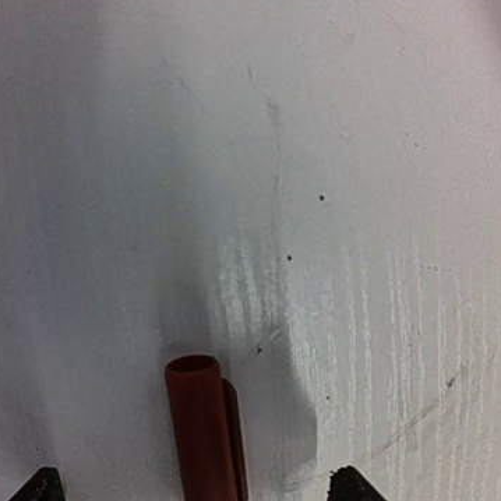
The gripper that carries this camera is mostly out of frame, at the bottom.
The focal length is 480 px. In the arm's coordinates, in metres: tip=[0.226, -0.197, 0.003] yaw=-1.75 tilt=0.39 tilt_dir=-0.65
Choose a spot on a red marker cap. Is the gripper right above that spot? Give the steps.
Red marker cap: pixel (205, 445)
Where the gripper would land: (203, 487)
Error right in the picture ≈ 0.000 m
Error up in the picture ≈ 0.011 m
Picture right, in the arm's axes = (cos(yaw), sin(yaw)) = (cos(-1.75), sin(-1.75)) = (-0.178, -0.984)
Picture up, in the arm's axes = (-sin(yaw), cos(yaw)) = (0.984, -0.178)
Move = error right × picture right + error up × picture up = 0.000 × (-0.178, -0.984) + 0.011 × (0.984, -0.178) = (0.011, -0.002) m
Target = tip + move = (0.226, -0.197) + (0.011, -0.002) = (0.237, -0.199) m
Length of the move = √(0.011² + (-0.002)²) = 0.011 m
Lined up (within 0.02 m)? 0.011 < 0.02, so yes
